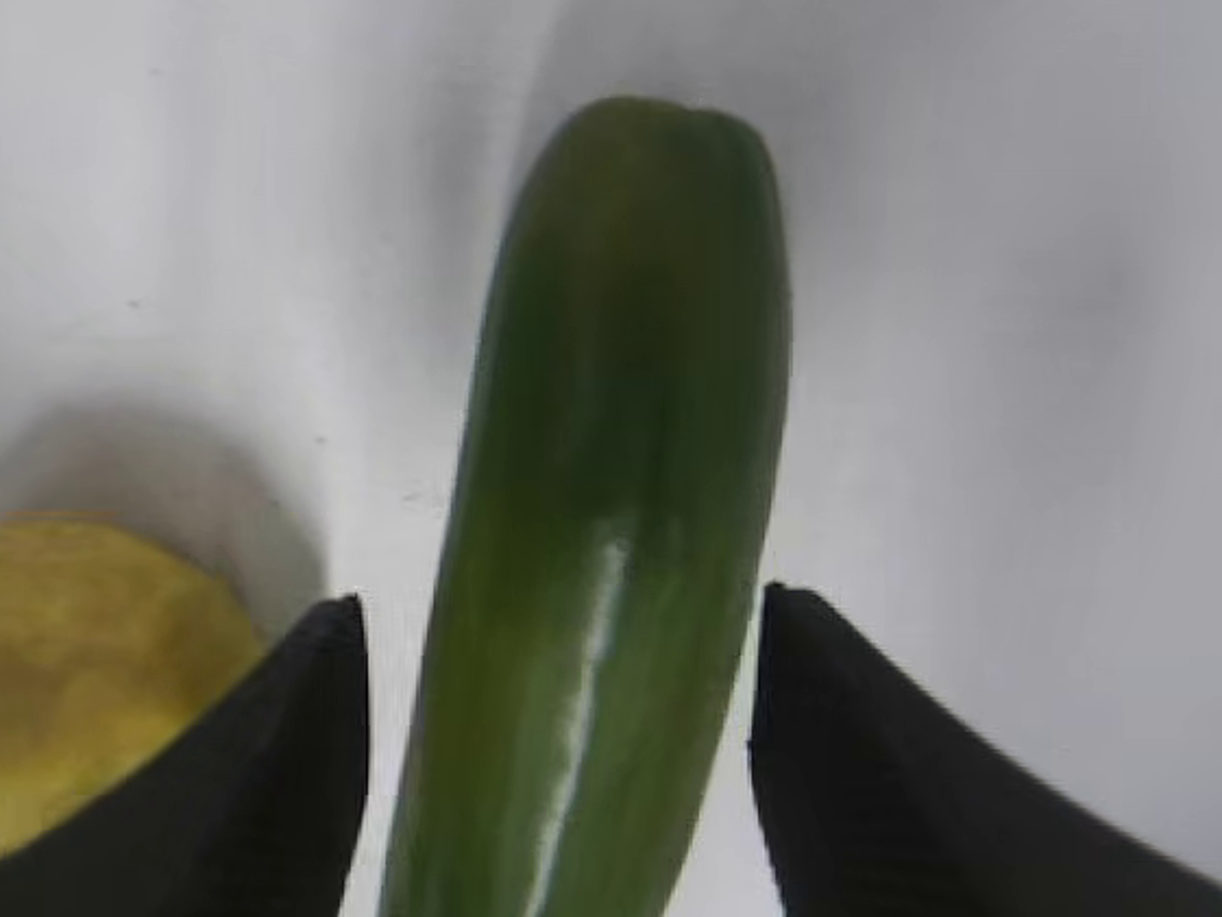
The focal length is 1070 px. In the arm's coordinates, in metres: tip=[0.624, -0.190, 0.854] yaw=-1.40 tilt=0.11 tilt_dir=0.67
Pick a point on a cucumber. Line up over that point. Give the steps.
Cucumber: at (619, 395)
Where the gripper would land: (563, 582)
Offset right in the image: about 0.007 m
Offset up in the image: about 0.024 m
Image right, in the arm's axes = (cos(yaw), sin(yaw)) = (cos(-1.40), sin(-1.40)) = (0.170, -0.985)
Image up, in the arm's axes = (-sin(yaw), cos(yaw)) = (0.985, 0.170)
Move = offset right * image right + offset up * image up = 0.007 * (0.170, -0.985) + 0.024 * (0.985, 0.170) = (0.025, -0.003) m
Goal = tip + move = (0.624, -0.190) + (0.025, -0.003) = (0.649, -0.193) m
Length of the move = sqrt(0.025^2 + (-0.003)^2) = 0.025 m
Already lined up (within 0.02 m)? 0.025 >= 0.02, so no
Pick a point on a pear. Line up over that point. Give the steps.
Pear: at (20, 680)
Where the gripper would land: (563, 582)
Offset right in the image: about -0.069 m
Offset up in the image: about -0.010 m
Image right, in the arm's axes = (cos(yaw), sin(yaw)) = (cos(-1.40), sin(-1.40)) = (0.170, -0.985)
Image up, in the arm's axes = (-sin(yaw), cos(yaw)) = (0.985, 0.170)
Move = offset right * image right + offset up * image up = -0.069 * (0.170, -0.985) + (-0.010) * (0.985, 0.170) = (-0.022, 0.066) m
Goal = tip + move = (0.624, -0.190) + (-0.022, 0.066) = (0.602, -0.124) m
Length of the move = sqrt((-0.022)^2 + 0.066^2) = 0.070 m
Already lined up (within 0.02 m)? 0.070 >= 0.02, so no
